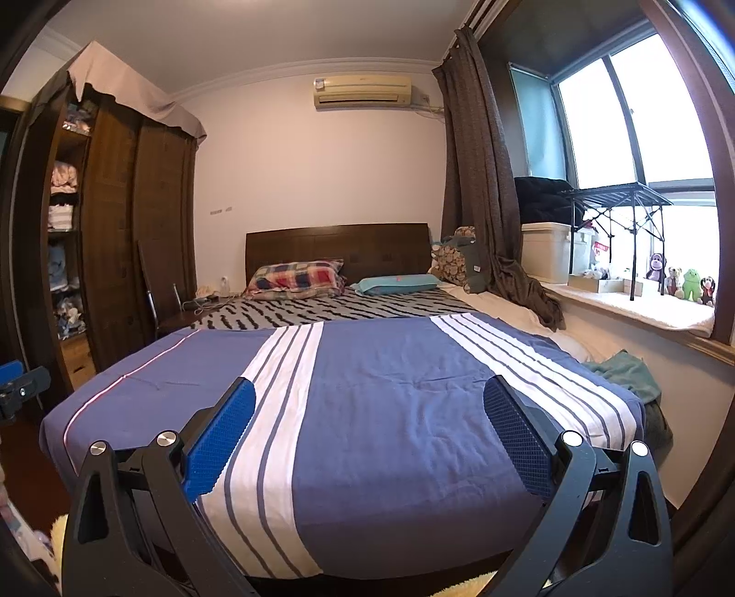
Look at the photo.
Operator: Now find how far the white box at (549, 250) is from pixel (266, 513). Measure in m.
Robot: Measured in 3D, the distance from pixel (266, 513) to the white box at (549, 250) is 1.50 m.
Operator: Depth-wise, which is further back, pixel (418, 351) or pixel (473, 105)?
Robot: Between pixel (418, 351) and pixel (473, 105), the greater distance from the camera belongs to pixel (473, 105).
Operator: Which one is less deep in the scene, pixel (545, 115) or pixel (195, 292)?
Robot: Weighing pixel (545, 115) against pixel (195, 292) for camera distance, the nearer is pixel (545, 115).
